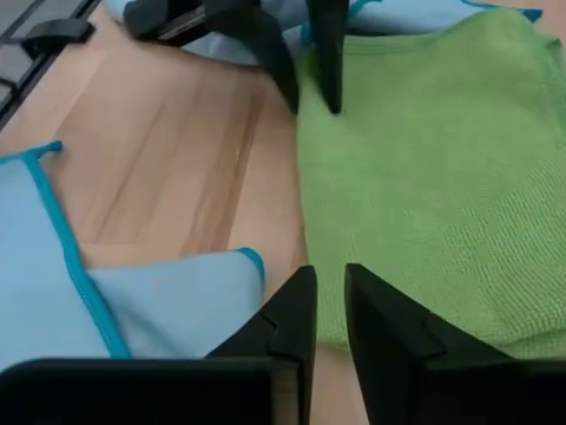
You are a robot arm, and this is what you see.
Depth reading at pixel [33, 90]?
11.5 in
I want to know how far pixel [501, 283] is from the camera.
6.5 in
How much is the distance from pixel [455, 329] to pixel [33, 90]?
13.2 in
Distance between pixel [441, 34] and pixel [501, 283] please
6.7 in
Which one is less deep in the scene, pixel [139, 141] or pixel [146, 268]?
pixel [146, 268]
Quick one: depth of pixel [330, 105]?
9.1 in
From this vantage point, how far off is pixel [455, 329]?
2.6 in
